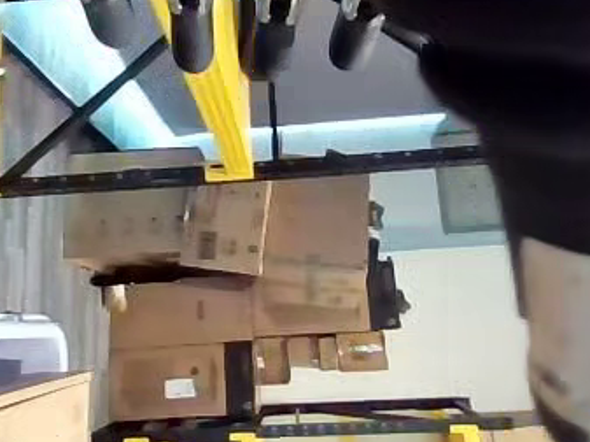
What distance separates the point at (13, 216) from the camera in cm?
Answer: Roughly 118 centimetres
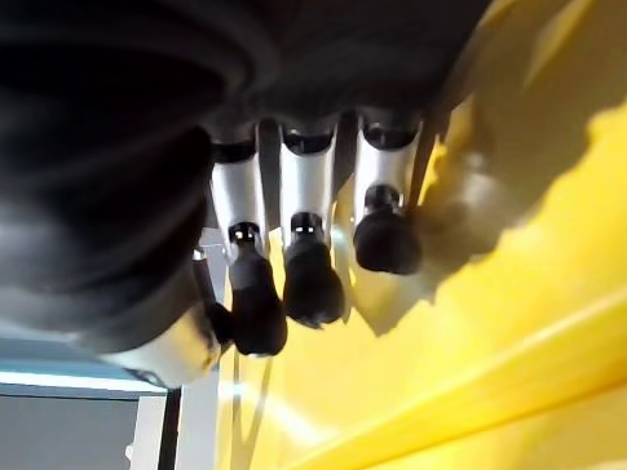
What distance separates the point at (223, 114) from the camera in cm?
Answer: Roughly 9 centimetres
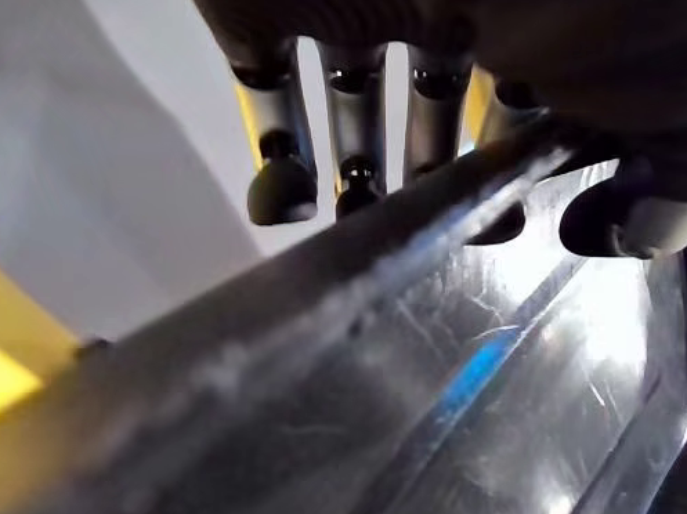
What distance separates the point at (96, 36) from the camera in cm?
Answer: Roughly 65 centimetres
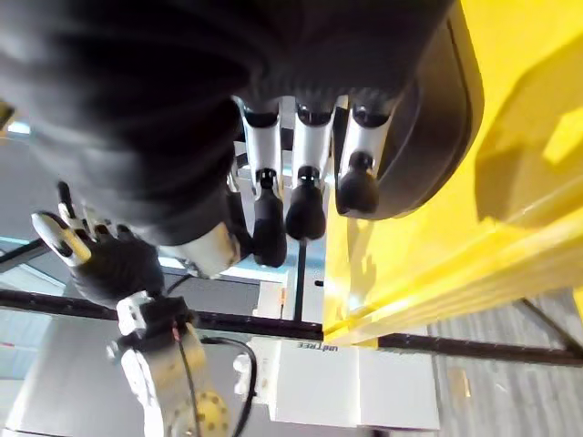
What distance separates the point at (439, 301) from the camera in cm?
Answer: Roughly 16 centimetres
